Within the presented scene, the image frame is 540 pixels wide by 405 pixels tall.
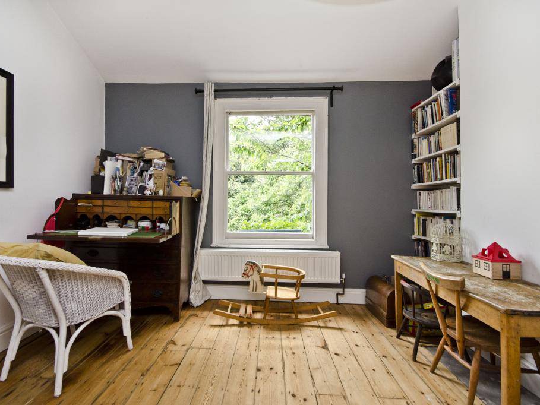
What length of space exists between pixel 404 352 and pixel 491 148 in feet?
5.44

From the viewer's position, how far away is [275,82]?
332cm

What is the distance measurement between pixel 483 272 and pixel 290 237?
187 centimetres

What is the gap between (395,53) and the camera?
2.95 meters

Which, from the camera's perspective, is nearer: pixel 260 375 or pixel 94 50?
pixel 260 375

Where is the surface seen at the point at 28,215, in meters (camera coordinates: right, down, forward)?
(-2.00, 0.11, 2.26)

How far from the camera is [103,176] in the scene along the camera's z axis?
2.88 metres

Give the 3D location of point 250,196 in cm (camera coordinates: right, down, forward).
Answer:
(-24, -8, 338)

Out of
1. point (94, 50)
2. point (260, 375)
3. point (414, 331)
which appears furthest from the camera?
point (94, 50)

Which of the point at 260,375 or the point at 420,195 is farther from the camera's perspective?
the point at 420,195

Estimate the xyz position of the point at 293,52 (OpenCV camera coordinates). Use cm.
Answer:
(24, -157, 294)

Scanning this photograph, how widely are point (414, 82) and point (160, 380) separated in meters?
3.79

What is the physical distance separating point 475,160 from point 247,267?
205cm

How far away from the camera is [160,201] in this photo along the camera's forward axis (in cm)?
271

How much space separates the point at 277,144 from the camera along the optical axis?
133 inches

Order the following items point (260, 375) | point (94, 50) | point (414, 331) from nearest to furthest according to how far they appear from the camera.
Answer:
point (260, 375), point (414, 331), point (94, 50)

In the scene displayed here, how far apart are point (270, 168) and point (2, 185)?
95.2 inches

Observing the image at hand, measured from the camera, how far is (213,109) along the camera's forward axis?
128 inches

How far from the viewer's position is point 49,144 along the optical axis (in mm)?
2469

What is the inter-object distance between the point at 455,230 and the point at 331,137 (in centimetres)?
160

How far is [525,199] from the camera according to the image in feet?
5.93

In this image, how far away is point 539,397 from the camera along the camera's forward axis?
173 centimetres

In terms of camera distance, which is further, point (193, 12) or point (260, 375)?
point (193, 12)
